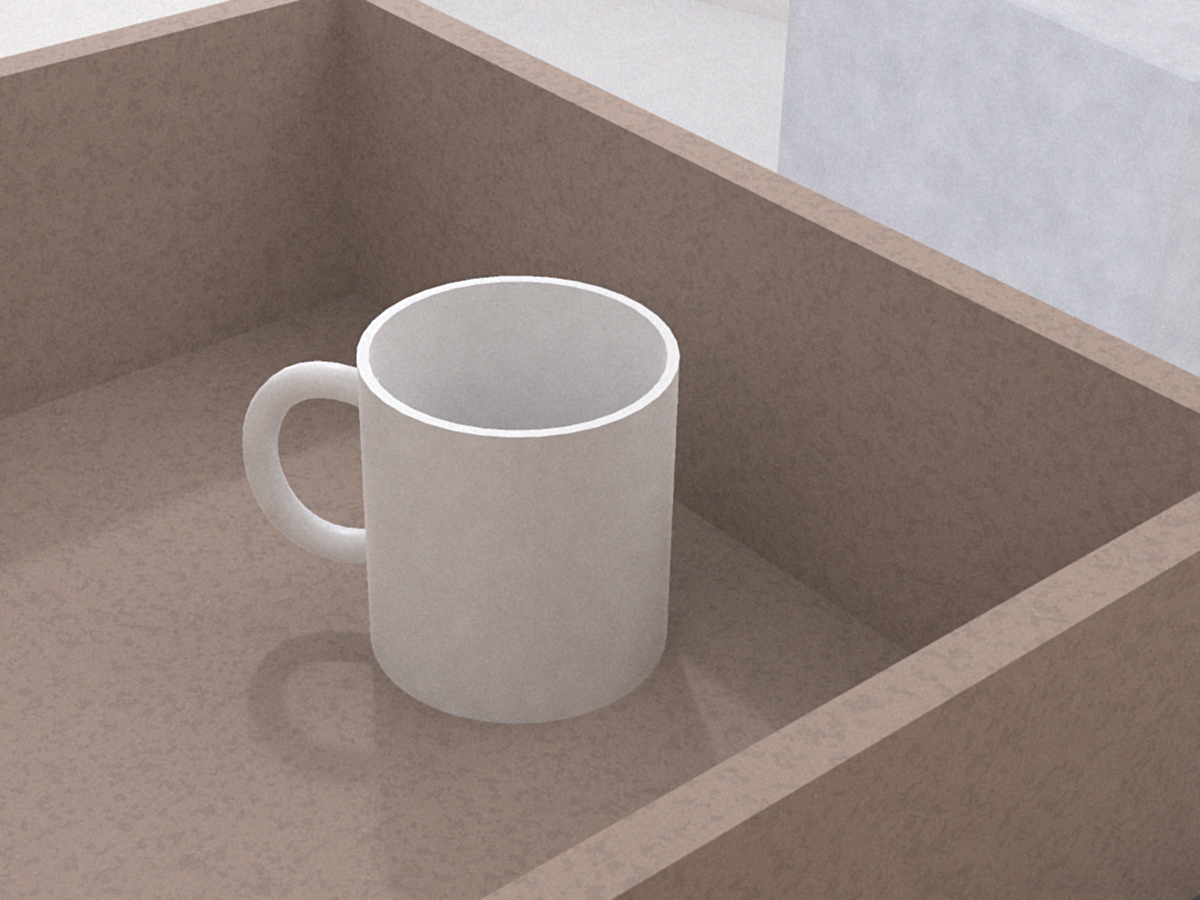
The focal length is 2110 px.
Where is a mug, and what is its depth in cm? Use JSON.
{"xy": [501, 518], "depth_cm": 53.8}
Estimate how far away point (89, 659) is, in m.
0.59
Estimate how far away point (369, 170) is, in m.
0.74
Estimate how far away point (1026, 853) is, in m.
0.45
